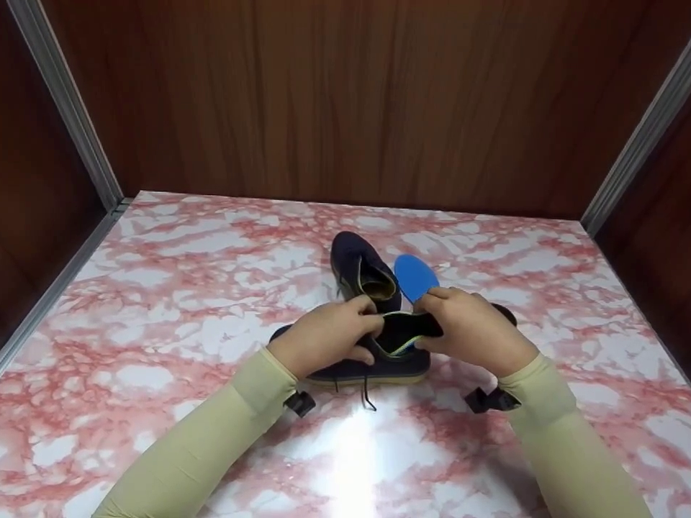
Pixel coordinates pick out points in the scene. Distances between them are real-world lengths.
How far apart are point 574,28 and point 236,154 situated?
71.0 centimetres

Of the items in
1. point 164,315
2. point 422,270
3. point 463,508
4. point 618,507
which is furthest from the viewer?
point 422,270

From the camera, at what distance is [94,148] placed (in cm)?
84.1

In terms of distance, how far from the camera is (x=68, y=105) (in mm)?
773

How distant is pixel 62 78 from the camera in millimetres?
749

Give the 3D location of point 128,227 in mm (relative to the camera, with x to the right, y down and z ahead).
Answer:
(-471, -68, 839)

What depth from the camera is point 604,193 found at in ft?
2.954

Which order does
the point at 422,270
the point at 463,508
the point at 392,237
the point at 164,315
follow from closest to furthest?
the point at 463,508 → the point at 164,315 → the point at 422,270 → the point at 392,237

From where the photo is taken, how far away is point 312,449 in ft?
1.724

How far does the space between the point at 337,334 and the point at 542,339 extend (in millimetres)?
419

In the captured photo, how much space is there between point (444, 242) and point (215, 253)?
503 millimetres

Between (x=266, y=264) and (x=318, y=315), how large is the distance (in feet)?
0.999

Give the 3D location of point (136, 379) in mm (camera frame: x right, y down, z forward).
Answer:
(-317, 184, 586)

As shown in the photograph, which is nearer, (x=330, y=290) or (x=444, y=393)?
(x=444, y=393)

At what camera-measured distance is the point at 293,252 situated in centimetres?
80.8

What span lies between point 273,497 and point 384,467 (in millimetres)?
149

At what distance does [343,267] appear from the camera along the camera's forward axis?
0.715 meters

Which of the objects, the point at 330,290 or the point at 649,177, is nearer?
the point at 330,290

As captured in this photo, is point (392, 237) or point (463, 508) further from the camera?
point (392, 237)

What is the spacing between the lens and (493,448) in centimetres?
53.5

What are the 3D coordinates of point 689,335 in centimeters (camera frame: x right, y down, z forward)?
(65.4, 14.6, 69.7)

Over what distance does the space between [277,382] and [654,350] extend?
2.239 feet

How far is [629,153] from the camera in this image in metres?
0.829
